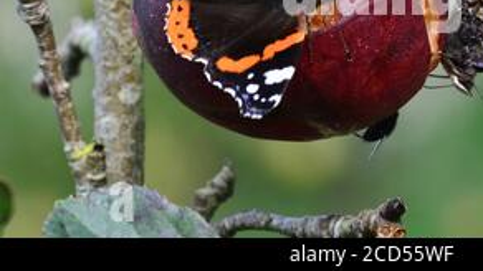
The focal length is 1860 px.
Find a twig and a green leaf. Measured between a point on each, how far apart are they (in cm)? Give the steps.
Twig: pixel (321, 223), depth ≈ 38.1 cm
Green leaf: pixel (124, 217), depth ≈ 34.0 cm
Difference across the image ≈ 3.5 cm
Depth difference = 38.1 − 34.0 = 4.1 cm
Distance = √(difference across the image² + depth difference²) = √(3.5² + 4.1²) = 5.4 cm
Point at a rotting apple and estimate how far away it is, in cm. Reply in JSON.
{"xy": [336, 40], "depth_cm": 36.2}
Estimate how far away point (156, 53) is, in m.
0.38
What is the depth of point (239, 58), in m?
0.36
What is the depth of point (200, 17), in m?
0.36
